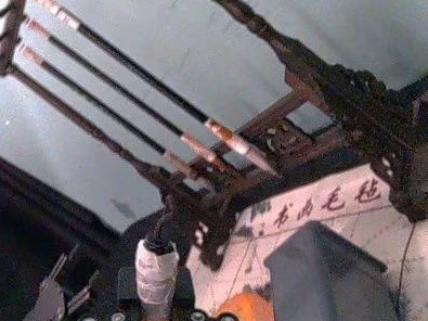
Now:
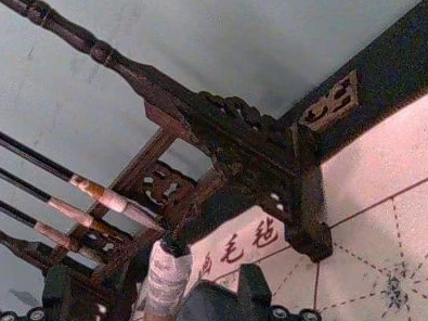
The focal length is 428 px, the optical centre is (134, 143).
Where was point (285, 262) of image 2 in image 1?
[383, 219]
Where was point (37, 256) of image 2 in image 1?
[158, 177]
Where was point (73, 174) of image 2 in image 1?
[208, 117]
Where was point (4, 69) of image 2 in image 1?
[148, 13]
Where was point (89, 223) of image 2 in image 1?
[212, 159]
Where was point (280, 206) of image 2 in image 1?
[389, 172]
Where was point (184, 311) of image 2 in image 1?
[296, 240]
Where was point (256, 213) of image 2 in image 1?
[363, 172]
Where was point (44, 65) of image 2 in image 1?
[185, 14]
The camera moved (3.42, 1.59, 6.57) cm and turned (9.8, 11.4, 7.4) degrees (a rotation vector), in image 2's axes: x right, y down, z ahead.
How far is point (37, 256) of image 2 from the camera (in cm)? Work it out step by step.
Match in image 1: (158, 177)
Lens distortion: small
Without the rotation = (158, 177) rotated by (-9.8, -11.4, -7.4) degrees = (81, 255)
Parallax in x = 81 - 37 = 44 px
Pixels from centre = 81 - 134 = -53 px
Depth = (focal length * move right - pixels from centre * move ahead) / parallax = (428 * 3.42 - (-53) * 6.57) / 44 = (1463.76 - (-348.21)) / 44 = 1811.97 / 44 = 41.2 cm
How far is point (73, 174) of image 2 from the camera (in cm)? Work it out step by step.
Match in image 1: (208, 117)
Lens distortion: small
Without the rotation = (208, 117) rotated by (-9.8, -11.4, -7.4) degrees = (123, 187)
Parallax in x = 123 - 73 = 50 px
Pixels from centre = 123 - 134 = -11 px
Depth = (focal length * move right - pixels from centre * move ahead) / parallax = (428 * 3.42 - (-11) * 6.57) / 50 = (1463.76 - (-72.27)) / 50 = 1536.03 / 50 = 30.7 cm
